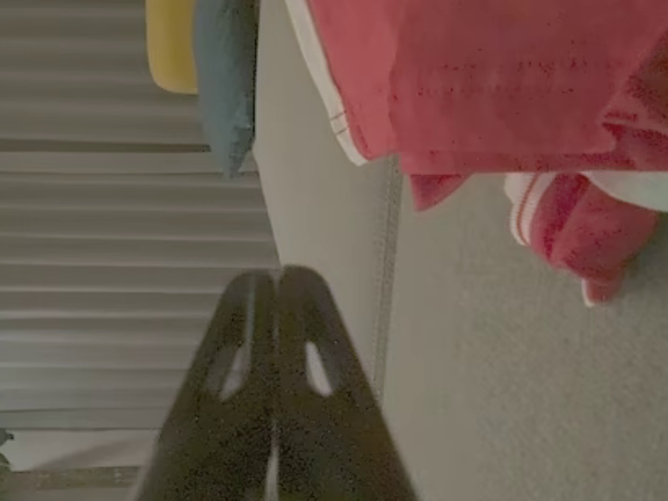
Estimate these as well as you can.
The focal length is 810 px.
Taking 1 ft as the threshold, is pixel (623, 376) beyond it from the camera? Answer in JSON.

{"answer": false}

Measure how far pixel (155, 152) and pixel (623, 376) are from each other. (in feet) Answer in JSON.

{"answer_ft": 12.8}

Depth reading at pixel (100, 354)? (in feet) Answer in JSON.

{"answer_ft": 14.2}

Guess how far pixel (36, 12) is from the lens. (in feet) Answer in JSON.

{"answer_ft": 12.0}

